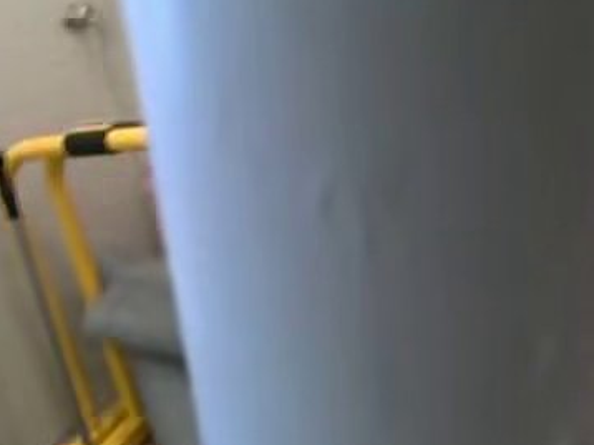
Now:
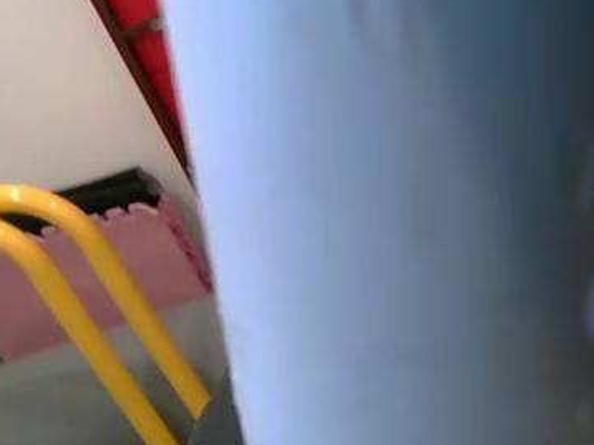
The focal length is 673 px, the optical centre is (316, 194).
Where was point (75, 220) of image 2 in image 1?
hidden
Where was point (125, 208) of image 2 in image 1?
hidden
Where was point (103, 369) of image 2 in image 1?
hidden
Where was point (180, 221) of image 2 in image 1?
hidden
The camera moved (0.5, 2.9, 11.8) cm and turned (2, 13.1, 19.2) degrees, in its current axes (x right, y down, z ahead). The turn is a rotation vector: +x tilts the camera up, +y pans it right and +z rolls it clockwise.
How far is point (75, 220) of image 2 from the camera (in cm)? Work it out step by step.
In image 1: hidden, so can't triangulate
Depth by eye ≈ 82.6 cm
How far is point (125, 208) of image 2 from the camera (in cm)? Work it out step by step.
In image 1: hidden, so can't triangulate
Depth by eye ≈ 108.5 cm
